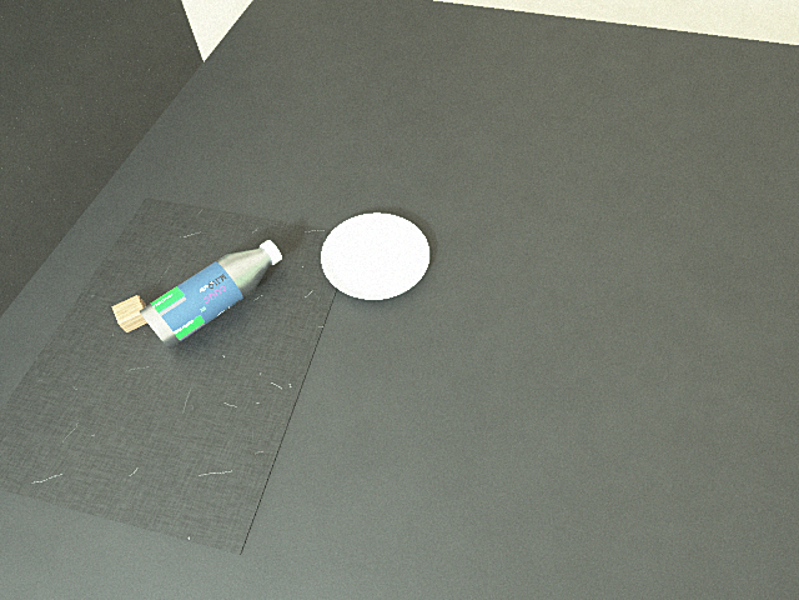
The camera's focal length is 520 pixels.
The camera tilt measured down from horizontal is 57°.
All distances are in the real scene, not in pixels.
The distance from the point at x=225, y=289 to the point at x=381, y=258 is 20 centimetres.
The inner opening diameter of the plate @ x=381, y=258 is 14 centimetres.
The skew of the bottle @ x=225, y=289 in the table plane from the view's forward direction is 48°.
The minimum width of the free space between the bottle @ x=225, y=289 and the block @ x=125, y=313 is 1 centimetre.
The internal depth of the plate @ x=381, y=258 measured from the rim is 1 centimetre.
